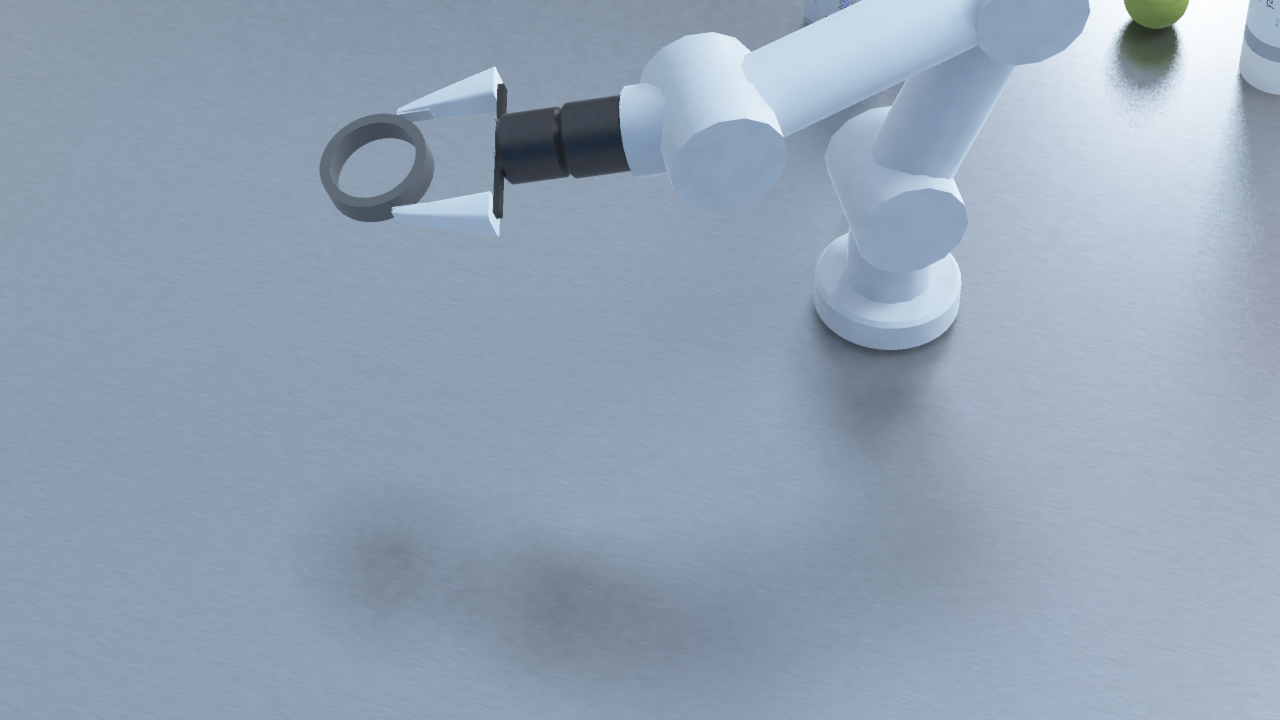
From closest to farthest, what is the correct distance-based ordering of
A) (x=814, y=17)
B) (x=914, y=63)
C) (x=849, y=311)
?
(x=914, y=63)
(x=849, y=311)
(x=814, y=17)

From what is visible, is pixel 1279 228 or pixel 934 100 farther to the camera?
pixel 1279 228

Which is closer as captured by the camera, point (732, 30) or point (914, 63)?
point (914, 63)

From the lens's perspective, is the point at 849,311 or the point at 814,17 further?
the point at 814,17

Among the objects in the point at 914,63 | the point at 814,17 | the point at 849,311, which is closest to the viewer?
the point at 914,63

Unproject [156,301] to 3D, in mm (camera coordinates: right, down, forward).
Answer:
(-435, -53, 3941)

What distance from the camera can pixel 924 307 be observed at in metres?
3.908

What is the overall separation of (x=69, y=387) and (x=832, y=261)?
69.1cm

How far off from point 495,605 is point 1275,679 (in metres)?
0.656

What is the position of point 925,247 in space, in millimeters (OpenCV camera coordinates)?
(250, -99, 3845)

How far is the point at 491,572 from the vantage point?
146.55 inches

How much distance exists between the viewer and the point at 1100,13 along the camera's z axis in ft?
13.931

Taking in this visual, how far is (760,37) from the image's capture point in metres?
4.211

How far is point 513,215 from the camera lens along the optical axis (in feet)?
13.221

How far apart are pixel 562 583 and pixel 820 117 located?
0.452 meters

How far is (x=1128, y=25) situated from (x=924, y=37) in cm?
63.0

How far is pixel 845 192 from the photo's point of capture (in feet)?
12.609

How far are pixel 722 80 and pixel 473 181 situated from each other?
51.6 cm

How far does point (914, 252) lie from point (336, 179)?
0.519 meters

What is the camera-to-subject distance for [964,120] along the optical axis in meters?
3.768

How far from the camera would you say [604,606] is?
12.134 feet

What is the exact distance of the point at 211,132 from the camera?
4.099 meters

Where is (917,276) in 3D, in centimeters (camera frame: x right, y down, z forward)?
(24.7, -7.4, 389.8)
